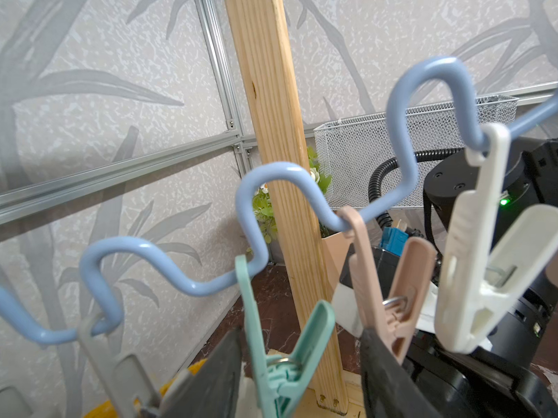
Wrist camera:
Operator: Relative to the camera, is the spot at pixel x=342, y=22 farther off than the spot at pixel x=475, y=59? (yes/no)
Robot: Yes.
Operator: Relative to the camera, is the spot at pixel x=308, y=307 farther off than the spot at pixel x=556, y=343? (yes/no)
Robot: No.
Operator: Relative to the camera, is the spot at pixel x=44, y=80 farther off than the spot at pixel x=127, y=159? (yes/no)
Robot: No.
Operator: Let me check the distance from the spot at pixel x=475, y=59 to the spot at pixel x=123, y=112. I need it in meters. Round it. Digits only.
Robot: 0.67
Operator: How much is the distance from the spot at pixel x=342, y=22 to the spot at pixel x=556, y=343? I need it in meters. Round it. Digits only.
Robot: 0.70
